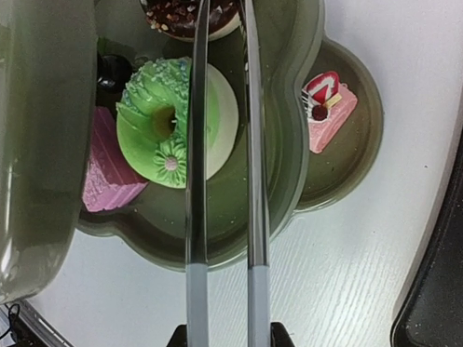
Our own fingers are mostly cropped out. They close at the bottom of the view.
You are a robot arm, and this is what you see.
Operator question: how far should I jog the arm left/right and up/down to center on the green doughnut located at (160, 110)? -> left by 3.4 cm, then up by 5.0 cm
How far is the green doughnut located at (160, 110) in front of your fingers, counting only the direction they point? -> 9.0 cm
